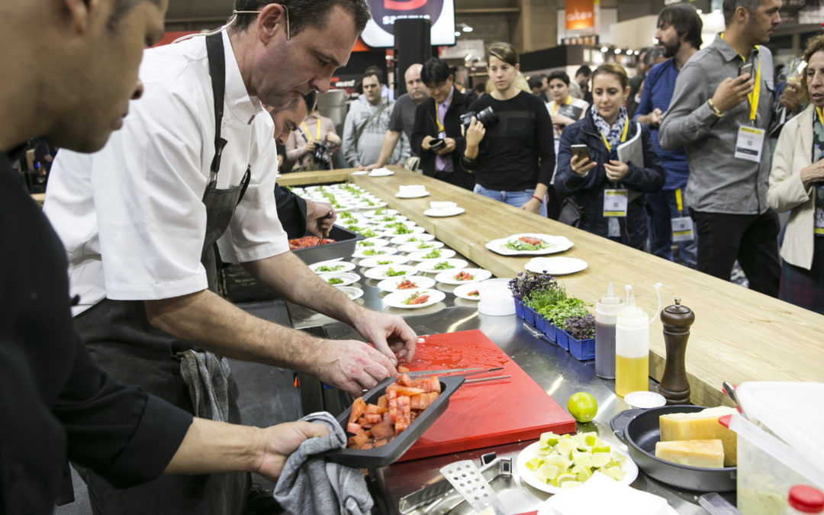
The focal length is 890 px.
[request] Can you see whether the black frying pan located at (664, 470) or the white squeeze bottle located at (632, 347) is farther from the camera?
[reply] Farther: the white squeeze bottle
[request] Set the gripper width for the white squeeze bottle located at (632, 347): how wide is it?
[reply] Approximately 0.2 ft.
[request] Is the woman holding smartphone located at (603, 165) more than 0.8 ft wide, edge to edge? True or false?
[reply] True.
